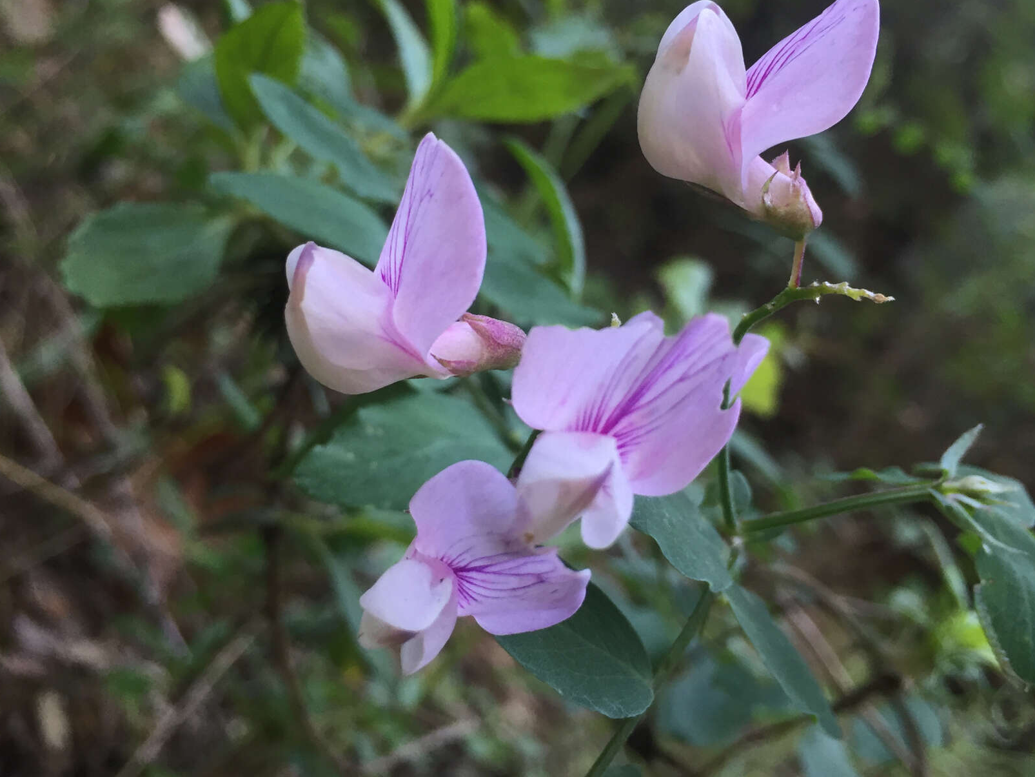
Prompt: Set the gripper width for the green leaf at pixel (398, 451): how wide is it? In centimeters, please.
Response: 1.2 cm

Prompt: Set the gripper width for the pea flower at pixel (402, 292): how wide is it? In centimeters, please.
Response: 2.1 cm

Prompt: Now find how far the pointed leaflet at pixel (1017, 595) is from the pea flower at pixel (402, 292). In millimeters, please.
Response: 67 mm

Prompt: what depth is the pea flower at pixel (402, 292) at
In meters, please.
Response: 0.085 m

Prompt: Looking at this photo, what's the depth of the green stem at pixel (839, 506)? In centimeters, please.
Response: 9.1 cm

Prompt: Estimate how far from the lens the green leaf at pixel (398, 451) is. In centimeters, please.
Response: 10.4 cm

